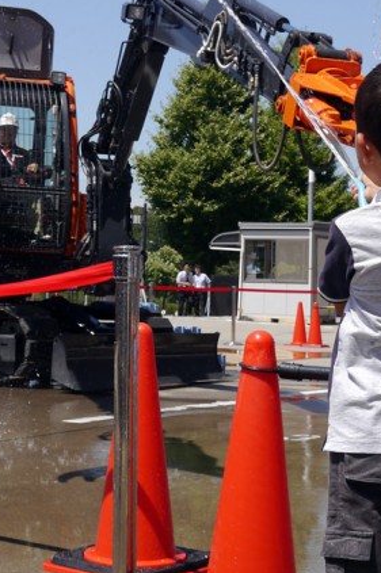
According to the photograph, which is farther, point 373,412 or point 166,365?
point 166,365

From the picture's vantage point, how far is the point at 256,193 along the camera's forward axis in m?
47.0

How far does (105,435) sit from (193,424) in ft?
3.17

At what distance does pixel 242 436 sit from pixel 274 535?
349 mm

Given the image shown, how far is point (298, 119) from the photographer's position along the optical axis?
9.98 m

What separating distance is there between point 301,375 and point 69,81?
28.9 feet

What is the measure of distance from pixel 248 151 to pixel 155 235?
5607mm

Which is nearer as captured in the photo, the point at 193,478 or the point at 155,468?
the point at 155,468

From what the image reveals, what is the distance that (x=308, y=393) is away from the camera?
1214 centimetres

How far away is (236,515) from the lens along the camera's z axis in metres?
4.11

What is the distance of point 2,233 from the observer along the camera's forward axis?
467 inches

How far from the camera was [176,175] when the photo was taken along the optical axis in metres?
46.8

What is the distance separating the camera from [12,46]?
12218mm

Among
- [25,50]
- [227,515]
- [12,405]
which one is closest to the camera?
[227,515]

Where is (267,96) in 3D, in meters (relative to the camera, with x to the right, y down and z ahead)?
(0.70, -1.71, 10.41)

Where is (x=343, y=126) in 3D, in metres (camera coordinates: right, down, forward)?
(1.26, -1.31, 9.54)

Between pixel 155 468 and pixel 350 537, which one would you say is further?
pixel 155 468

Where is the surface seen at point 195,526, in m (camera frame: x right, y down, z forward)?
(0.03, 1.17, 5.86)

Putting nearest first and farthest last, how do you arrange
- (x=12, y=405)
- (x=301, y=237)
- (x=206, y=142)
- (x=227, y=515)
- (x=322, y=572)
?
(x=227, y=515)
(x=322, y=572)
(x=12, y=405)
(x=301, y=237)
(x=206, y=142)

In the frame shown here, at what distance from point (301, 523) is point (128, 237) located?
679 cm

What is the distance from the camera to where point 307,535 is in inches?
225

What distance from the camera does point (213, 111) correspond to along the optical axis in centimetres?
4760

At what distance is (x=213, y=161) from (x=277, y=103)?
120 ft
